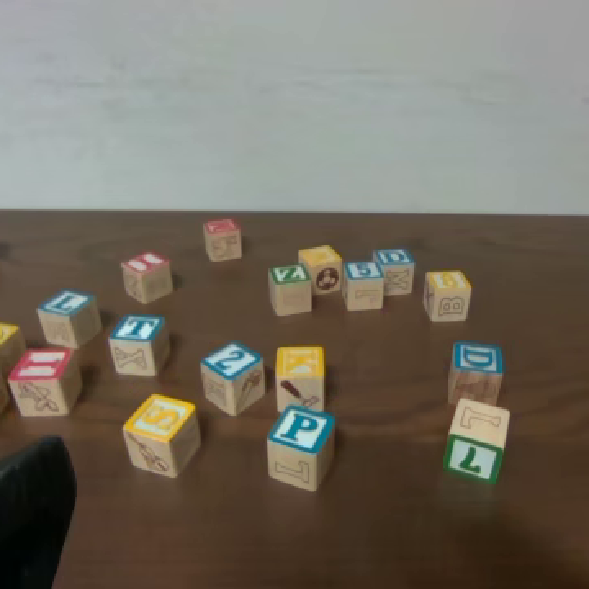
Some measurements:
Sorting detections by x descending, would the yellow-faced cube at pixel x=445, y=293 come before or after an object sitting exactly at the image centre?
1) before
2) after
1
With sorted(objs, key=lambda o: o.x), would the yellow-faced cube at pixel x=445, y=293 appear after or before a detection at the image's centre column?
1) before
2) after
2
